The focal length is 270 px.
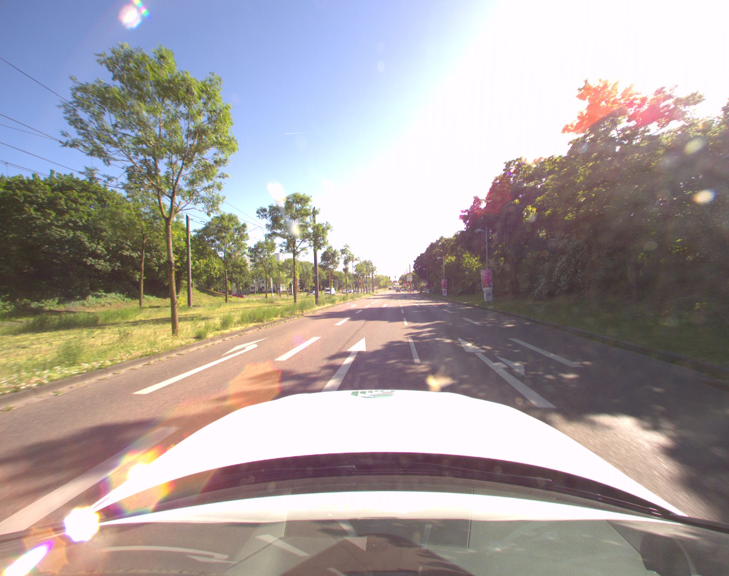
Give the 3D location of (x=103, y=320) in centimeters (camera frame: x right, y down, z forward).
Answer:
(-1351, 169, 1383)

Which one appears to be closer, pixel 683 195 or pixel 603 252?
pixel 683 195

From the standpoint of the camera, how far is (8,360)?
5.61 meters

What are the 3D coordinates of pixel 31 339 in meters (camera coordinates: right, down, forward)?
(-10.56, 1.65, 8.51)

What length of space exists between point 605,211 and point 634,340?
20.8 ft

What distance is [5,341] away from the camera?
7.95 m

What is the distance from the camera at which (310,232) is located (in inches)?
756

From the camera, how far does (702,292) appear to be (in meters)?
9.69

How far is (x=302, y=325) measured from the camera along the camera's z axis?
11.5m

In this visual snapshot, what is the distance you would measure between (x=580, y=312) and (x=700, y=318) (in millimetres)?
4641

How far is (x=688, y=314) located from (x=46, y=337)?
800 inches

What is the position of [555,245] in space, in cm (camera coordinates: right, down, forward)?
(1466, -319, 2146)

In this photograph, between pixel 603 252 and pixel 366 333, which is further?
pixel 603 252

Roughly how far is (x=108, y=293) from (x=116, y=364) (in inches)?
1393

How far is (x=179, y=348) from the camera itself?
683 cm

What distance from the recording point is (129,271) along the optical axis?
30.3 metres

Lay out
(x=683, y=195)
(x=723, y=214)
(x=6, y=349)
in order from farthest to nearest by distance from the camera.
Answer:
1. (x=683, y=195)
2. (x=723, y=214)
3. (x=6, y=349)

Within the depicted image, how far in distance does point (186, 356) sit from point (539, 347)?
28.0 feet

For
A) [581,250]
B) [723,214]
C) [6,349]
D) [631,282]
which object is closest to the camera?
[6,349]

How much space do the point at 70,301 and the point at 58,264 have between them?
299 inches

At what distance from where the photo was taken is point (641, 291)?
12559 millimetres

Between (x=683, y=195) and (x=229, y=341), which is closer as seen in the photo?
(x=229, y=341)

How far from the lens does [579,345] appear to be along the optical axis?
22.9 feet
